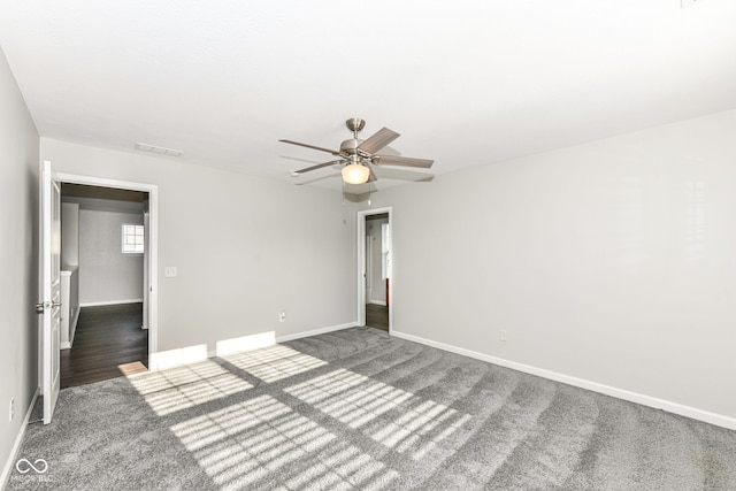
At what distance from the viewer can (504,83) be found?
2.21 metres

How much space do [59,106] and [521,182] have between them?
436 centimetres

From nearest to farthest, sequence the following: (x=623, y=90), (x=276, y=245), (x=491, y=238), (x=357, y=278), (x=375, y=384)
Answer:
1. (x=623, y=90)
2. (x=375, y=384)
3. (x=491, y=238)
4. (x=276, y=245)
5. (x=357, y=278)

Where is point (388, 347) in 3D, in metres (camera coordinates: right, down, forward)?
(0.29, 1.45, 4.74)

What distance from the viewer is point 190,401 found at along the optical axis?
3.06m

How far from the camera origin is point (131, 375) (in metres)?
3.69

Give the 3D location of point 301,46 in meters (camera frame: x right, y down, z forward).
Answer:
(-0.36, -1.08, 1.82)

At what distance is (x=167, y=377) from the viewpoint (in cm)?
365

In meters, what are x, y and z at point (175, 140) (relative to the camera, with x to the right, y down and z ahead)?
(-1.92, -1.04, 3.33)

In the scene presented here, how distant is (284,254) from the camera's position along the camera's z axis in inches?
200

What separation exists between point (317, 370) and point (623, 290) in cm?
323

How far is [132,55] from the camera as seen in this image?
190cm

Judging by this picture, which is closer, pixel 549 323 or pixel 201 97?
pixel 201 97

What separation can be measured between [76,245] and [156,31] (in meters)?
8.19

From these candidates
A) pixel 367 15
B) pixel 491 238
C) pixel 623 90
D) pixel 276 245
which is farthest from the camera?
pixel 276 245

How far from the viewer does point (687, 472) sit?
210cm

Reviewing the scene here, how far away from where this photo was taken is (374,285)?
28.7 feet

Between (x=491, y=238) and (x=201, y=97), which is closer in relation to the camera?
(x=201, y=97)

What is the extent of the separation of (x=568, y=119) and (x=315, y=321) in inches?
171

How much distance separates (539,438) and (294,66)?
305 cm

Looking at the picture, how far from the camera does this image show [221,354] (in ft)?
14.5

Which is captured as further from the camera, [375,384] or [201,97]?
[375,384]

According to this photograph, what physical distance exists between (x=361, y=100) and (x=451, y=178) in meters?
2.45
